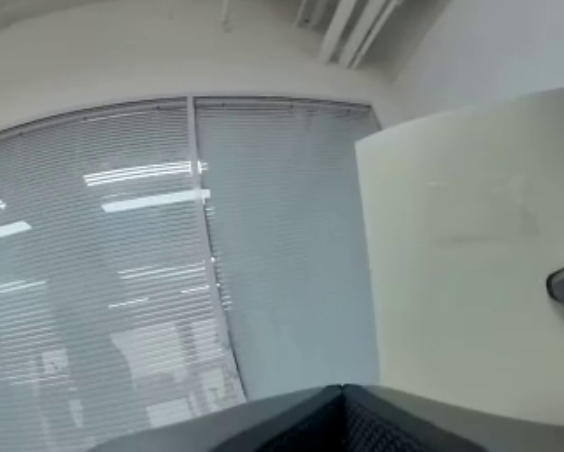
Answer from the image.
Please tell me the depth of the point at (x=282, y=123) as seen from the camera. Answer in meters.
1.403 m, roughly.
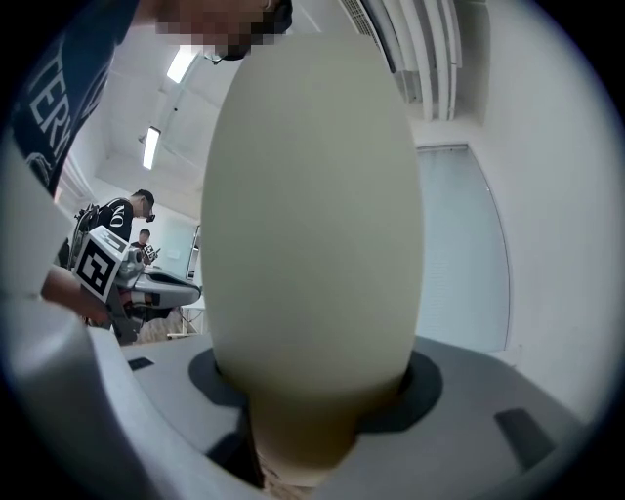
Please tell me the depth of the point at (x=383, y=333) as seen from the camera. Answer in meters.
0.051 m, roughly.
